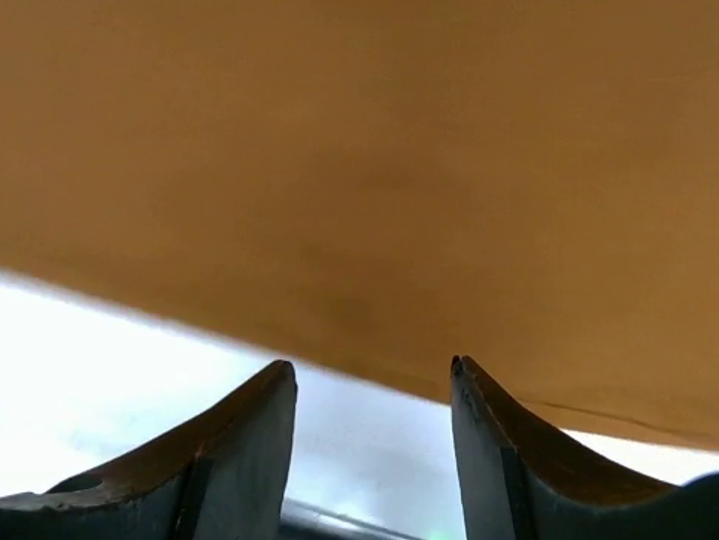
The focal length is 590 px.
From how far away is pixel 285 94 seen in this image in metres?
0.219

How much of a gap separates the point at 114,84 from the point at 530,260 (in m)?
0.172

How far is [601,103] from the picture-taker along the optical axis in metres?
0.203

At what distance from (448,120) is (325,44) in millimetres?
51

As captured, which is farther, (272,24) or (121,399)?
(121,399)

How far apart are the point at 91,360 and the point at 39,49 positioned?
135mm

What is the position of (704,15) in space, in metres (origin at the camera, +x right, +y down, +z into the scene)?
(0.113, -0.083, 0.188)

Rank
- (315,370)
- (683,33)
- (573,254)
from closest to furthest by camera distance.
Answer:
1. (683,33)
2. (573,254)
3. (315,370)

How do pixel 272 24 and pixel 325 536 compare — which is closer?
pixel 272 24

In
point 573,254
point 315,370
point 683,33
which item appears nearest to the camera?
point 683,33

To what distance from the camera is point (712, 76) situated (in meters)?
0.194

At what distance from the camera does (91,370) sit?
0.284 m

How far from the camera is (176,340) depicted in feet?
0.881

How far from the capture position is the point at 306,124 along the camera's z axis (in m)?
0.221

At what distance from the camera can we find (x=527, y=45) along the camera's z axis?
0.202m

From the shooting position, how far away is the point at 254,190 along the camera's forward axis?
0.770ft

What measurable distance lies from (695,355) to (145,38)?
245 millimetres

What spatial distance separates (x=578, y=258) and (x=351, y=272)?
90 mm

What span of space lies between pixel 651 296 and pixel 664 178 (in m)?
0.047

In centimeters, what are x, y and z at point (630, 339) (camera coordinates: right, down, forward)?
(11.0, 2.8, 23.2)

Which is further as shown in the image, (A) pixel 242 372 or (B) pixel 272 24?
(A) pixel 242 372

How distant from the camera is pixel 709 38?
0.190 metres

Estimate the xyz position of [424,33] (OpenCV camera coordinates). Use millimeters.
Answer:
(23, -82, 206)
